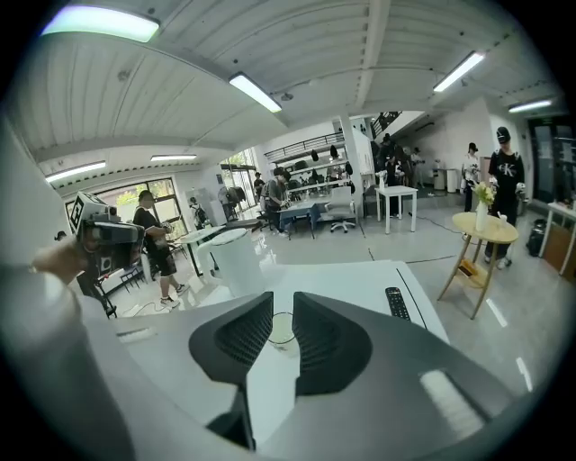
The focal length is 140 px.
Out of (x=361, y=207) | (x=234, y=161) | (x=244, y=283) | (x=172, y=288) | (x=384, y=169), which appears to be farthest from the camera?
(x=234, y=161)

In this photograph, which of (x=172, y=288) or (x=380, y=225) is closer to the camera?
(x=172, y=288)

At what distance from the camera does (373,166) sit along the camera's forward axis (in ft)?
14.268

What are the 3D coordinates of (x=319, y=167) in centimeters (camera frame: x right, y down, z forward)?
(77.3, -135.6, 289.6)

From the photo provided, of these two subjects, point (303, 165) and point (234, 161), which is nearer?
point (303, 165)

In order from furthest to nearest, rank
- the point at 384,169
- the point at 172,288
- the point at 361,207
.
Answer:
the point at 361,207 → the point at 384,169 → the point at 172,288

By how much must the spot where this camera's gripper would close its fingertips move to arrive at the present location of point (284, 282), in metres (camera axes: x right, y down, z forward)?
(0.003, 0.168, 0.422)

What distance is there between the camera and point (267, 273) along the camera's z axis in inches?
24.05

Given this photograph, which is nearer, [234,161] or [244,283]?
[244,283]

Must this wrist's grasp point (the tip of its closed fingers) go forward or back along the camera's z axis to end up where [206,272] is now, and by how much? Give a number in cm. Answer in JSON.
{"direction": "forward", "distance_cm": 32.2}

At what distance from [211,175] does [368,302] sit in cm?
629.1

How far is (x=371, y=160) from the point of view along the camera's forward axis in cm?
430.2

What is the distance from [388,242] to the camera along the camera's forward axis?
6.197ft

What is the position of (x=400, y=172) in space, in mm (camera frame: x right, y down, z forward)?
(2495, -1198, 2315)

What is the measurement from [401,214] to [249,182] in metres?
5.624

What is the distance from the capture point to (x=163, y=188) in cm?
378.7

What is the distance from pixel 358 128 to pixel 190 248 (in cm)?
1163.0

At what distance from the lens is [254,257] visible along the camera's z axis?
47.5cm

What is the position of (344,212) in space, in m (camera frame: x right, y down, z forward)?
(1.195, -0.320, 2.651)

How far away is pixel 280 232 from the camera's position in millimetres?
3482

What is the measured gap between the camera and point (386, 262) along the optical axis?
1.550 feet

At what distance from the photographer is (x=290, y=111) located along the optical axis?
265.0 centimetres

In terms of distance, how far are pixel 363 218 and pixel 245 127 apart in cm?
379.8

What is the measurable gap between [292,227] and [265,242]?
2.773 feet

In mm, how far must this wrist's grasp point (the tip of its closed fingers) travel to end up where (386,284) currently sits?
458

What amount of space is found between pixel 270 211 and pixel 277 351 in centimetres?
299.2

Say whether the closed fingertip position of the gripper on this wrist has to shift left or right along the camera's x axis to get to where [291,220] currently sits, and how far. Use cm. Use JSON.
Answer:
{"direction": "right", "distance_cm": 12.5}
